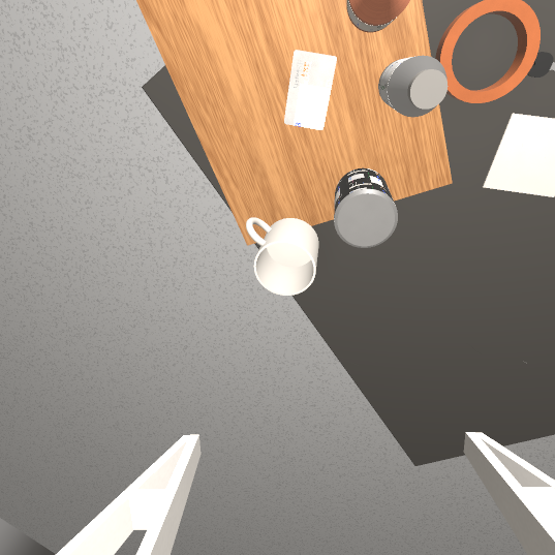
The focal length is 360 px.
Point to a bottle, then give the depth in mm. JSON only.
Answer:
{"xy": [420, 88], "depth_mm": 304}

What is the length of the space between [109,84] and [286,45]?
1.197 meters

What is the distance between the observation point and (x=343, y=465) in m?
2.270

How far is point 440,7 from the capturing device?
0.402m

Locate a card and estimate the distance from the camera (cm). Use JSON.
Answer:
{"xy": [309, 89], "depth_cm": 46.0}

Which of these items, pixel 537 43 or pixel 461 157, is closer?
pixel 537 43

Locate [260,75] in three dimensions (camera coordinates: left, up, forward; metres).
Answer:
(0.021, 0.259, 0.462)

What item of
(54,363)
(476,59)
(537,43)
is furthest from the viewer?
(54,363)

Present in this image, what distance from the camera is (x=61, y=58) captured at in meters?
1.328

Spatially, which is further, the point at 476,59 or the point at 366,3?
the point at 476,59

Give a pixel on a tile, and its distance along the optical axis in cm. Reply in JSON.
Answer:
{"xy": [530, 156], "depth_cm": 46.0}

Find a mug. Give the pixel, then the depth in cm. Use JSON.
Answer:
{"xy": [285, 259], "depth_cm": 58.4}

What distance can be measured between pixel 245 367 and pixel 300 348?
1.122 feet

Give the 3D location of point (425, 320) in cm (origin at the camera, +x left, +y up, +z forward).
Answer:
(-25.0, -7.4, 60.7)

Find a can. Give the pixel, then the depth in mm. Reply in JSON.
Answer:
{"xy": [364, 209], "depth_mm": 416}

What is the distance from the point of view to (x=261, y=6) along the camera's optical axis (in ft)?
1.395

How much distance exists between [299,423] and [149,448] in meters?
1.121

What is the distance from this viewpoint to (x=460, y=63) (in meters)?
0.425

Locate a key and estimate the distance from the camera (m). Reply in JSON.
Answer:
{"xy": [546, 65], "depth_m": 0.411}

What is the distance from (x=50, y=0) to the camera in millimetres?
1241

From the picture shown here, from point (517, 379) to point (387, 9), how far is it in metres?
0.622

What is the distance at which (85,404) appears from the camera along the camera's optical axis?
2352 millimetres

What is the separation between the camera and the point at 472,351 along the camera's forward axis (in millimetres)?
624
